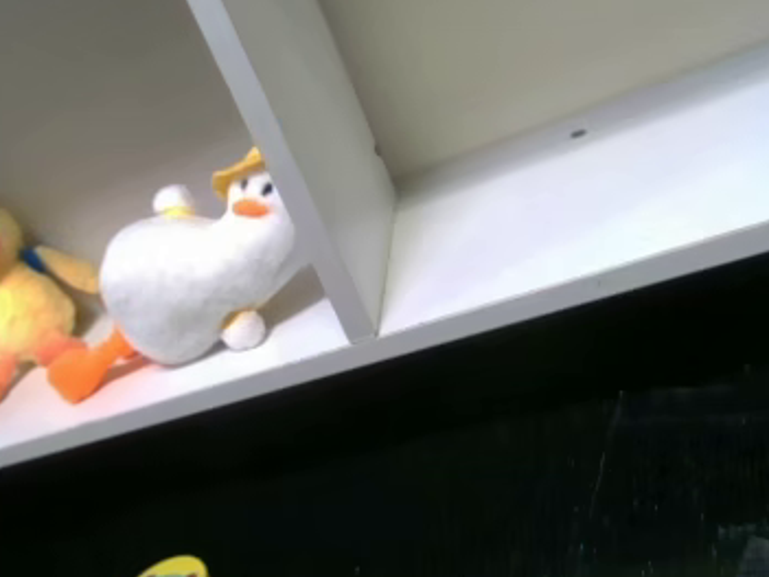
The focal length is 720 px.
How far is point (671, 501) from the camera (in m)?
0.283
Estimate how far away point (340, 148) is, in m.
0.353
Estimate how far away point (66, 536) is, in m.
0.463
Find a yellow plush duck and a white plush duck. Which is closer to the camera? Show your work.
Yellow plush duck: pixel (12, 297), depth ≈ 45.7 cm
White plush duck: pixel (191, 273), depth ≈ 34.1 cm
Depths: 34.1 < 45.7
Closer: white plush duck
